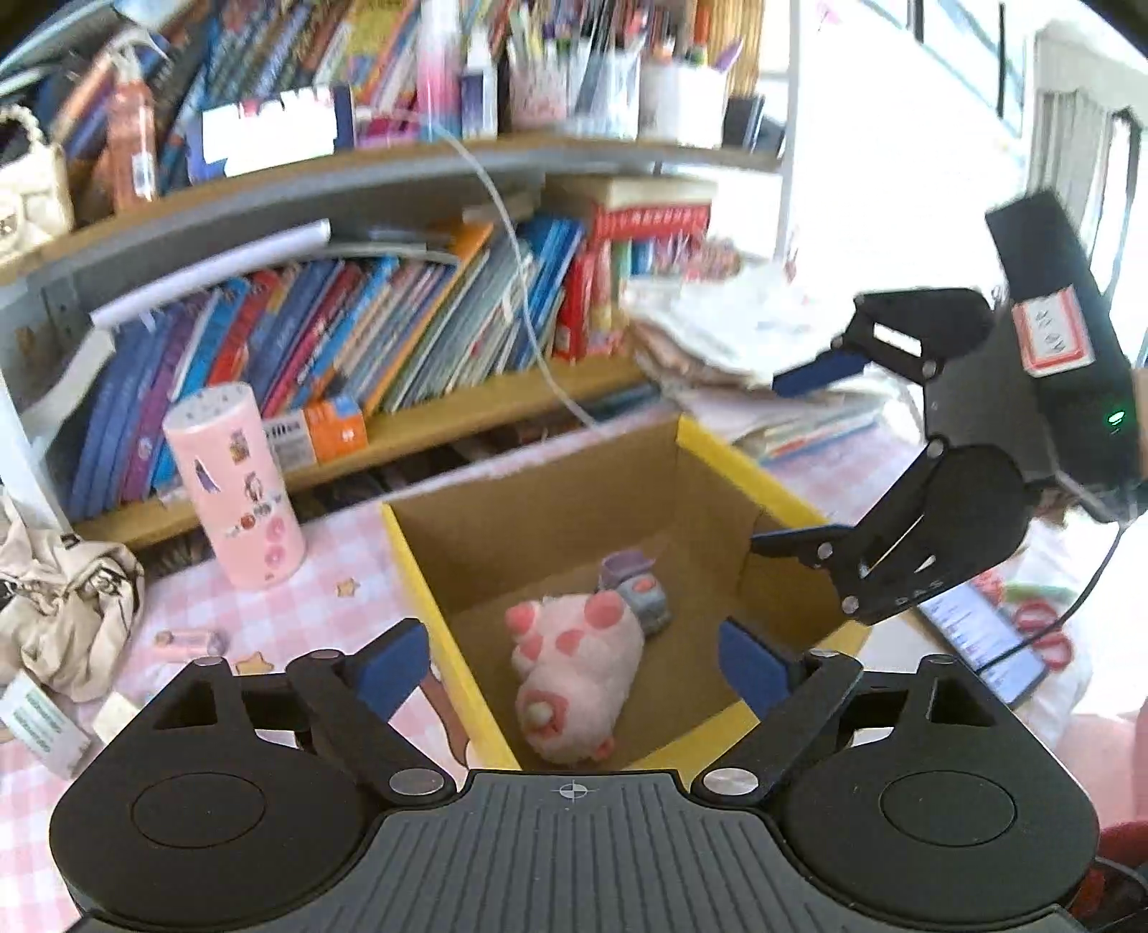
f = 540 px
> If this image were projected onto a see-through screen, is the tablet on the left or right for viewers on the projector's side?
right
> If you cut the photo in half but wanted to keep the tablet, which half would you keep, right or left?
right
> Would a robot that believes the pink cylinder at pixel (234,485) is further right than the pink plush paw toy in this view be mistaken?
yes
